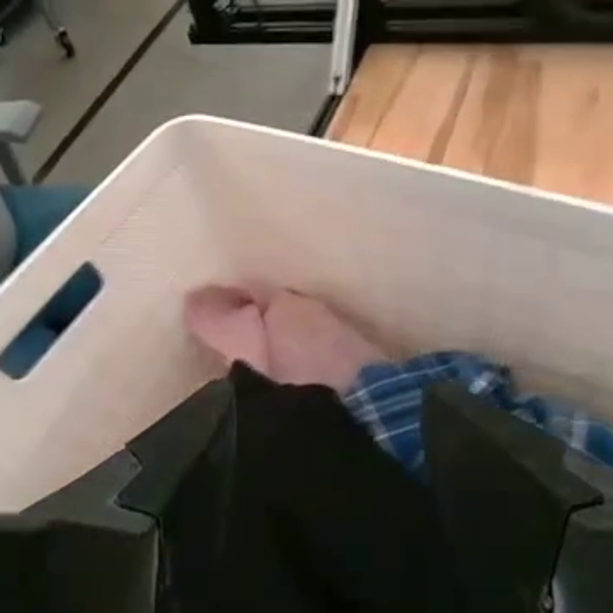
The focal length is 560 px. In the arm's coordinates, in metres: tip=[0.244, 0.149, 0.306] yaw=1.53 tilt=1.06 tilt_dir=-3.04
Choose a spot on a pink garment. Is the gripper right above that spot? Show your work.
Pink garment: pixel (281, 332)
Going straight down, the gripper lands at: (390, 579)
Gap right in the picture ≈ -0.056 m
Gap up in the picture ≈ 0.173 m
Picture right, in the arm's axes = (cos(yaw), sin(yaw)) = (cos(1.53), sin(1.53)) = (0.041, 0.999)
Picture up, in the arm's axes = (-sin(yaw), cos(yaw)) = (-0.999, 0.041)
Move = gap right · picture right + gap up · picture up = -0.056 · (0.041, 0.999) + 0.173 · (-0.999, 0.041) = (-0.175, -0.049) m
Target = tip + move = (0.244, 0.149) + (-0.175, -0.049) = (0.069, 0.100) m
Distance to move = √((-0.175)² + (-0.049)²) = 0.182 m
Lined up (within 0.02 m)? 0.182 ≥ 0.02, so no
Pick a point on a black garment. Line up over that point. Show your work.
Black garment: pixel (298, 486)
Going straight down, the gripper lands at: (390, 579)
Gap right in the picture ≈ -0.032 m
Gap up in the picture ≈ 0.035 m
Picture right, in the arm's axes = (cos(yaw), sin(yaw)) = (cos(1.53), sin(1.53)) = (0.041, 0.999)
Picture up, in the arm's axes = (-sin(yaw), cos(yaw)) = (-0.999, 0.041)
Move = gap right · picture right + gap up · picture up = -0.032 · (0.041, 0.999) + 0.035 · (-0.999, 0.041) = (-0.036, -0.031) m
Target = tip + move = (0.244, 0.149) + (-0.036, -0.031) = (0.208, 0.118) m
Distance to move = √((-0.036)² + (-0.031)²) = 0.048 m
Lined up before moving (within 0.02 m)? 0.048 ≥ 0.02, so no
